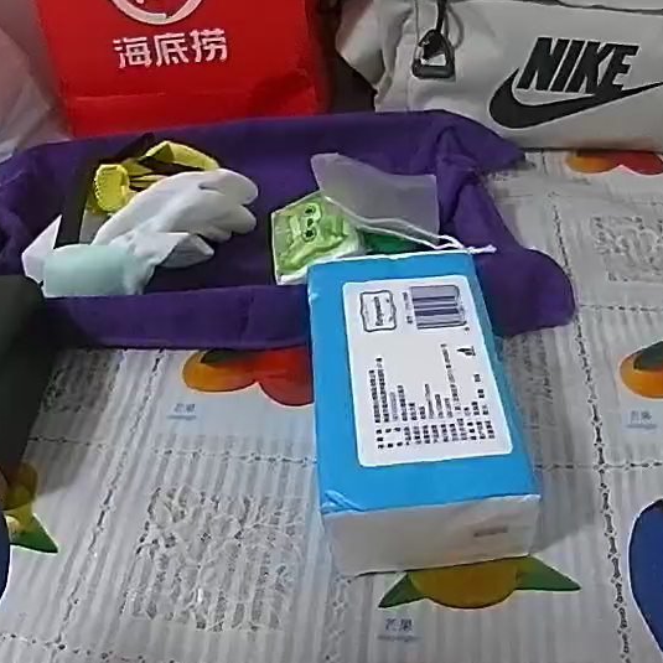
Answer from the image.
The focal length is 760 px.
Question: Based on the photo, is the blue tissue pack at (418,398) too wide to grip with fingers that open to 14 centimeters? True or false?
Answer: False

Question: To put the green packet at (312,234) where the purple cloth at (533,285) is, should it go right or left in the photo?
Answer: Right

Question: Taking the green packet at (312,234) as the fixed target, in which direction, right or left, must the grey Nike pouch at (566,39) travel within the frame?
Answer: Left

